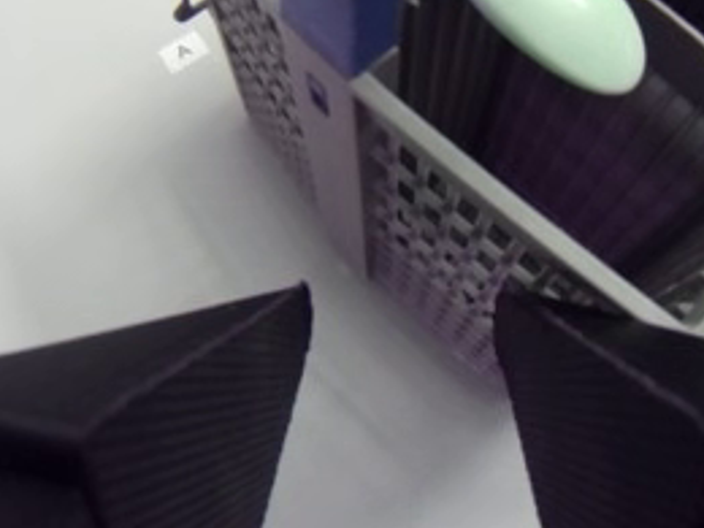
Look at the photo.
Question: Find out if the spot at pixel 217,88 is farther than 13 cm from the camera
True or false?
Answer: True.

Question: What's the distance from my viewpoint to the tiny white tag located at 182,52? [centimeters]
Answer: About 23.3 cm.

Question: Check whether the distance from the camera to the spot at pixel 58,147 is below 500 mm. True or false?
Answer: True.

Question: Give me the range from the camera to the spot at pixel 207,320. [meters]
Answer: About 0.082 m.

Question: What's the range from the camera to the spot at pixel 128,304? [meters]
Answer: About 0.203 m.

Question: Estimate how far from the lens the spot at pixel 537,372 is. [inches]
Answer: About 3.4 in.

